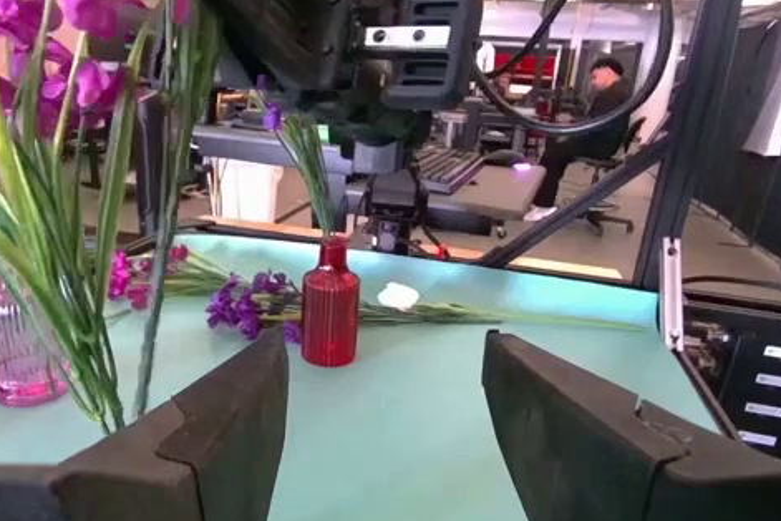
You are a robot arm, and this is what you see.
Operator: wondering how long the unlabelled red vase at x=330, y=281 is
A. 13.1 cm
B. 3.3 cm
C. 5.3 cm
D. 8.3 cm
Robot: A. 13.1 cm
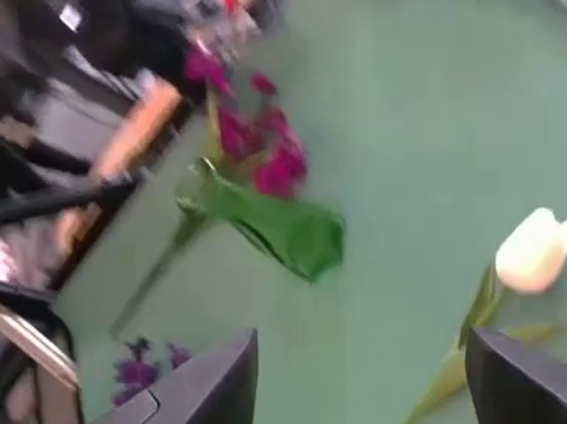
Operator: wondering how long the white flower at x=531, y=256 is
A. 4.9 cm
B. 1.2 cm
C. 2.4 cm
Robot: A. 4.9 cm
